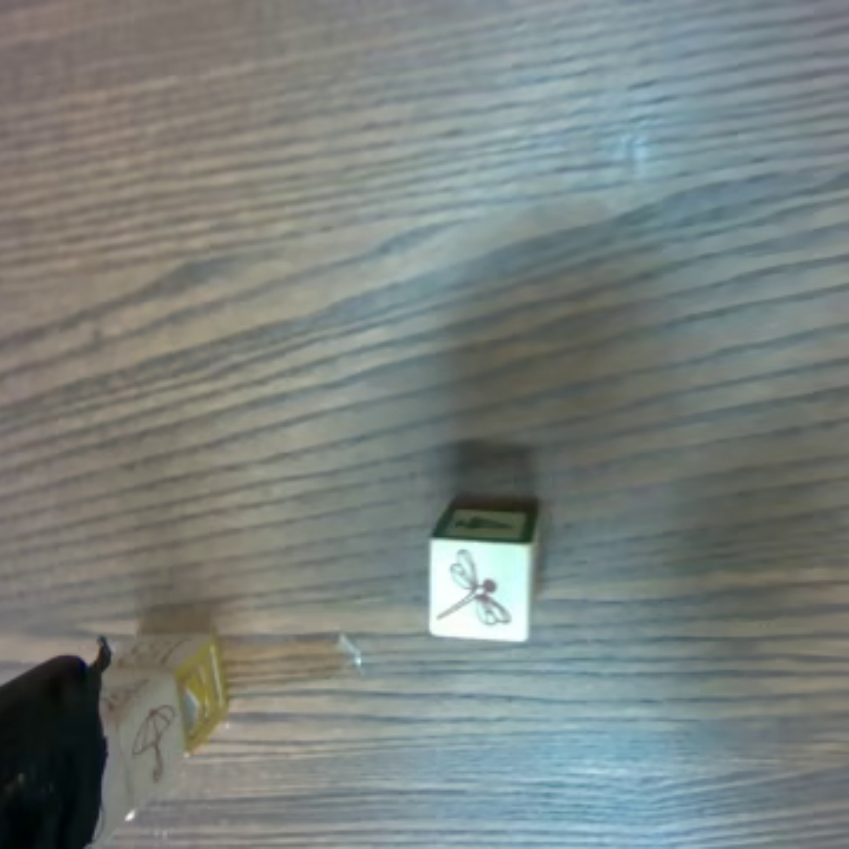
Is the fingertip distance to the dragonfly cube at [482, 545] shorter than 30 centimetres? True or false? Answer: True
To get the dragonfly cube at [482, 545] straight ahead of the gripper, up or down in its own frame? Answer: Down
